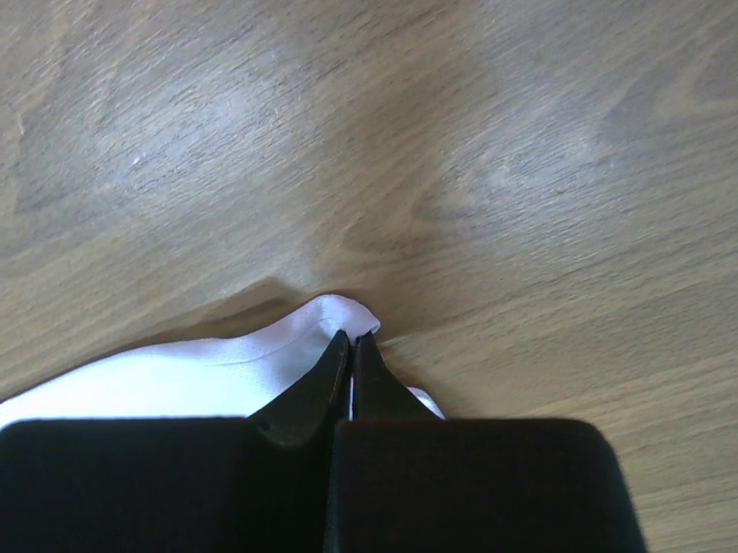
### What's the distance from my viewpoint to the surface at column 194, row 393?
16.5 cm

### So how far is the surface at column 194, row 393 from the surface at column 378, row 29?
13.5 cm

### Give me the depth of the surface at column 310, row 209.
13.0 cm

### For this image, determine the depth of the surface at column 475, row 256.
13.5 cm

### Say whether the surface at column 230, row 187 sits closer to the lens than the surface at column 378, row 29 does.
Nope

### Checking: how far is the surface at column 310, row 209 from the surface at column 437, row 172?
3.7 cm

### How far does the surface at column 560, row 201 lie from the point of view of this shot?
12.5 cm

